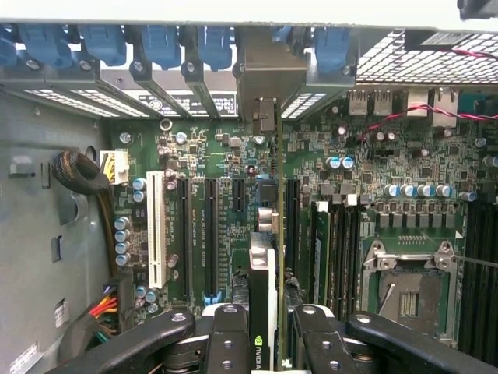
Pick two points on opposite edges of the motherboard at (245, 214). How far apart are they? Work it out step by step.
True size ≈ 27.4 cm
Edge pixels: (114, 206), (465, 230)
Apparent size = √((465 − 114)² + (230 − 206)²) = 352 px
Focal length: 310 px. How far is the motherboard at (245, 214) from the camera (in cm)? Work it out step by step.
Depth = focal length × true size / apparent size = 310 × 27.4 / 352 = 24.1 cm
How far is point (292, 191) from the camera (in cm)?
23.0
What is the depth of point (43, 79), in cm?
12.0
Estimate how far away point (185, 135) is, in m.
0.228
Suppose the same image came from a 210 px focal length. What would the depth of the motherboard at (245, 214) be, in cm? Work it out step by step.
Depth = focal length × true size / apparent size = 210 × 27.4 / 352 = 16.3 cm
